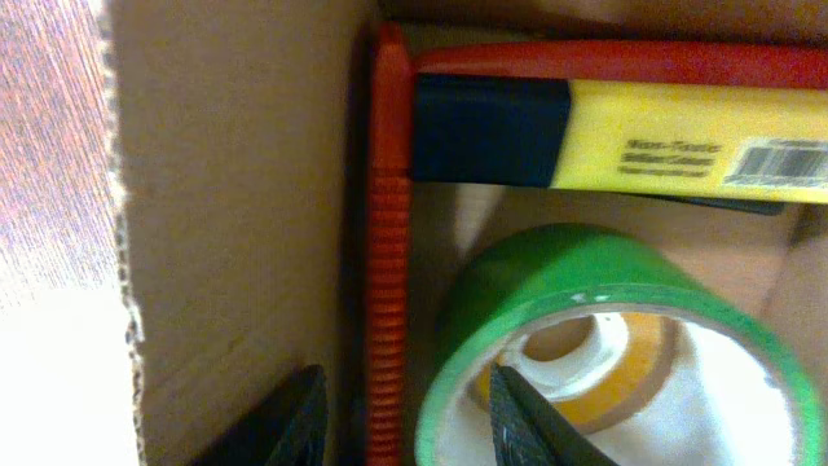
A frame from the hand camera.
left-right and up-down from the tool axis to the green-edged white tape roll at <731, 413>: Right: 3.5 in, down: 0.9 in
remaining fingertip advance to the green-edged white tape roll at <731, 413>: 0.5 in
